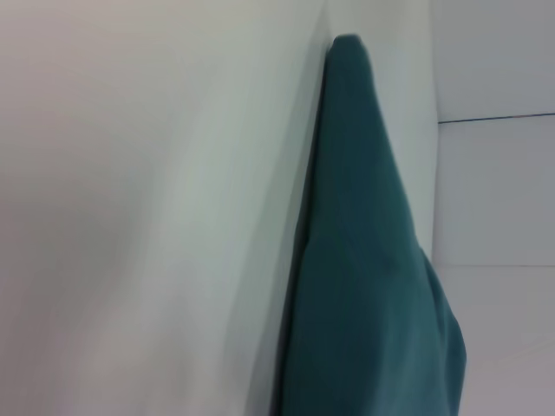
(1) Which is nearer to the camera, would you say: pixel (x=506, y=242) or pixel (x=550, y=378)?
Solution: Pixel (x=550, y=378) is closest.
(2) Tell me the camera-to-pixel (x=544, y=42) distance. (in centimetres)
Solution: Looks like 102.2 cm.
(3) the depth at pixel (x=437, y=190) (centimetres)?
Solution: About 114.5 cm.
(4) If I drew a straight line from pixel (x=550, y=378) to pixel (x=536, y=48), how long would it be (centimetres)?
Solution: Roughly 61.5 cm in a straight line.
